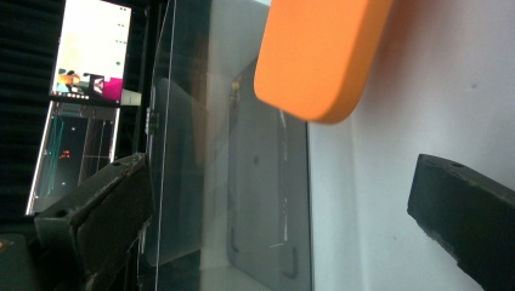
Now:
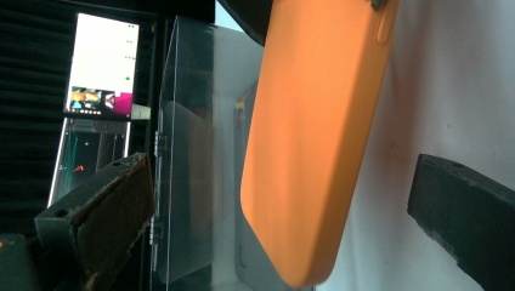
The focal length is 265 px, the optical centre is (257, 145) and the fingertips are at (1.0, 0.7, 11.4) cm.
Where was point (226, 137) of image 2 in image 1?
[220, 121]
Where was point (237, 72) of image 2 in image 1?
[235, 47]
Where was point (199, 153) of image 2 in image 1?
[192, 135]
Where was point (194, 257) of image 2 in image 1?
[184, 241]
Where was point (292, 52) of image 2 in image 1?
out of view
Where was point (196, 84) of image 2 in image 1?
[191, 63]
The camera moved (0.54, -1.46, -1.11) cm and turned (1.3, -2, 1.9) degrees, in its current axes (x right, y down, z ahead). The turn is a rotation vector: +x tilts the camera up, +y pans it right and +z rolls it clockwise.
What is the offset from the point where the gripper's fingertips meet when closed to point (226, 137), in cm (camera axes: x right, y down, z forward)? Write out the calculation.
In image 1: (220, 121)
Lens distortion: small
Without the rotation = (220, 121) rotated by (-1.3, 2, -1.9) degrees = (229, 128)
Parallax in y = 128 - 137 = -9 px, too small to triangulate
Depth ≈ 36.5 cm
Right of the camera = (x - centre x) · depth / focal length = (226 - 257) · 36.5 / 265 = -4.3 cm
Down from the camera = (y - centre y) · depth / focal length = (137 - 145) · 36.5 / 265 = -1.1 cm
From the fingertips = (right, down, depth) - fingertips = (-4.3, -1.1, 36.5) - (1.0, 0.7, 11.4) = (-5.3, -1.8, 25.1) cm
Between the fingers? no
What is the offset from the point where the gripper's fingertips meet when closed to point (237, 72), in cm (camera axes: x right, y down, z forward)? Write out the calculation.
In image 1: (235, 47)
Lens distortion: small
Without the rotation = (235, 47) rotated by (-1.3, 2, -1.9) degrees = (241, 55)
Parallax in y = 55 - 72 = -17 px
Pixels from centre = 55 - 145 = -90 px
Depth = (focal length · move down - pixels from centre · move ahead) / parallax = (265 · (-1.46) - (-90) · (-1.11)) / (-17) = (-386.9 - 99.9) / (-17) = -486.8 / (-17) = 28.6 cm
Right of the camera = (x - centre x) · depth / focal length = (237 - 257) · 28.6 / 265 = -2.2 cm
Down from the camera = (y - centre y) · depth / focal length = (72 - 145) · 28.6 / 265 = -7.9 cm
From the fingertips = (right, down, depth) - fingertips = (-2.2, -7.9, 28.6) - (1.0, 0.7, 11.4) = (-3.2, -8.6, 17.2) cm
Between the fingers? no
